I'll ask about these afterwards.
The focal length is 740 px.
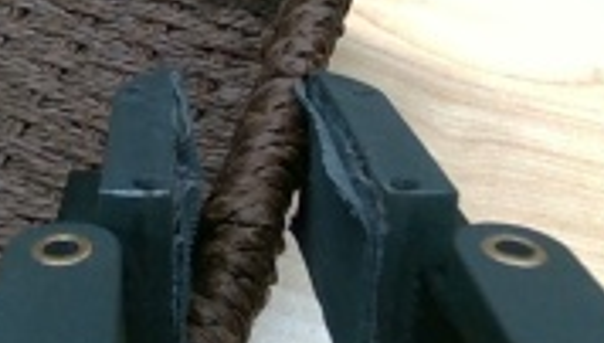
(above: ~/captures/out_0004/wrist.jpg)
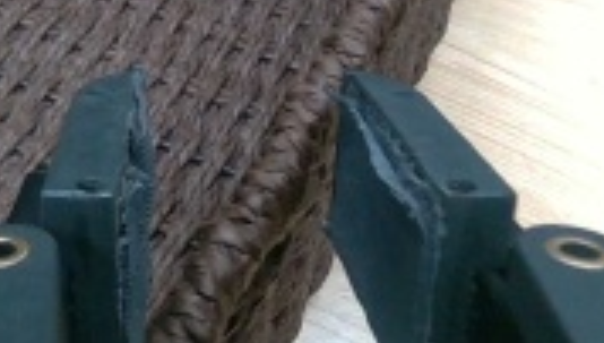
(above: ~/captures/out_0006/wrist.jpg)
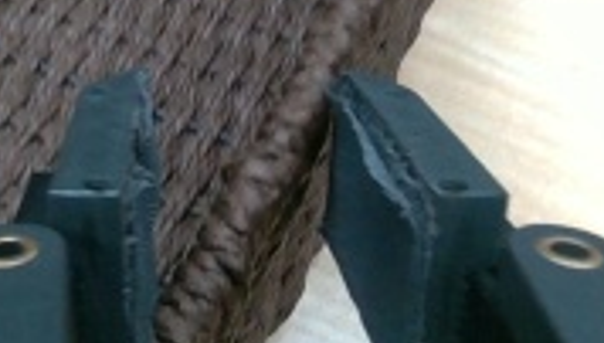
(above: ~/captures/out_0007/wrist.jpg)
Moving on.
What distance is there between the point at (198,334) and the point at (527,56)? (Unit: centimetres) Straight line: 22.8 centimeters.
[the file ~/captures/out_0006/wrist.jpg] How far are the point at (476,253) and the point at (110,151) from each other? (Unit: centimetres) My estimate is 3.9 centimeters.
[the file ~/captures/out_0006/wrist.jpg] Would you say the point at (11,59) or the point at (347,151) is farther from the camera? The point at (11,59) is further.
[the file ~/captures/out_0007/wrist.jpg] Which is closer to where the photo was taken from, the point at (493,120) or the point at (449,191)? The point at (449,191), by the look of it.
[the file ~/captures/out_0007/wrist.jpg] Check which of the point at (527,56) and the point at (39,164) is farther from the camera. The point at (527,56) lies farther out.
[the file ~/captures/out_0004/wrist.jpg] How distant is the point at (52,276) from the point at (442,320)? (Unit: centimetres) They're about 3.7 centimeters apart.
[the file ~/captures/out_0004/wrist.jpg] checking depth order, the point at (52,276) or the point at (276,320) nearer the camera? The point at (52,276) is in front.
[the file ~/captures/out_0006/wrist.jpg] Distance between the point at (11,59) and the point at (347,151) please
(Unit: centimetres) Close to 17.6 centimeters.
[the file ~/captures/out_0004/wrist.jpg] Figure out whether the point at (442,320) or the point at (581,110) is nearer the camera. Pretty sure it's the point at (442,320).
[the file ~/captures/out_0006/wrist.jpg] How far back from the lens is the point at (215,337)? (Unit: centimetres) 8.9 centimeters.
